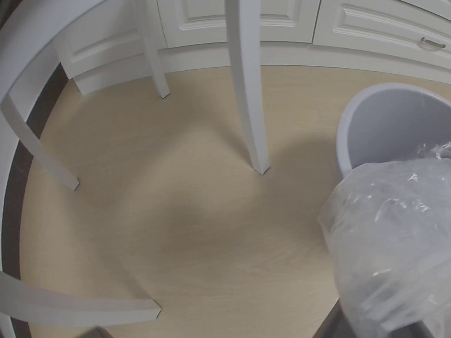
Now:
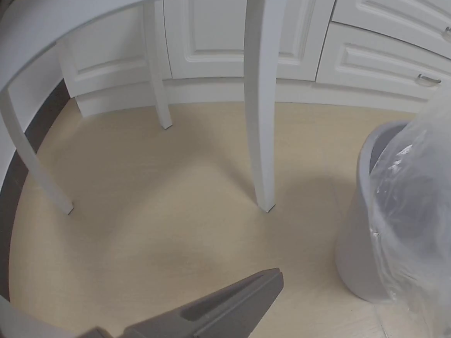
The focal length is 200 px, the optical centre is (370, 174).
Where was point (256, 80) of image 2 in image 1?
[240, 49]
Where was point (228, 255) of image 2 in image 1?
[225, 216]
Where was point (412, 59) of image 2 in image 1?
[415, 21]
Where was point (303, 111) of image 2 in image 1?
[300, 74]
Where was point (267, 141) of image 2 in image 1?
[256, 106]
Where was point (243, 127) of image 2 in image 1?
[239, 91]
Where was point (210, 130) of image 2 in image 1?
[207, 96]
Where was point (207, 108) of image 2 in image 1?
[203, 74]
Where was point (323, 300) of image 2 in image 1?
[313, 258]
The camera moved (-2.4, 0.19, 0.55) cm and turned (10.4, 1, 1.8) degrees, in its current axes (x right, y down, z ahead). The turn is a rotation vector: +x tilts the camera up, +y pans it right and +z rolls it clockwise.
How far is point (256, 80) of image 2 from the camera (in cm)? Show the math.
Match in image 1: (240, 49)
Lens distortion: too large to triangulate
Depth ≈ 16.9 cm
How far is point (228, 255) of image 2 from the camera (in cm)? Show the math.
Match in image 1: (225, 216)
Lens distortion: too large to triangulate
Depth ≈ 28.0 cm
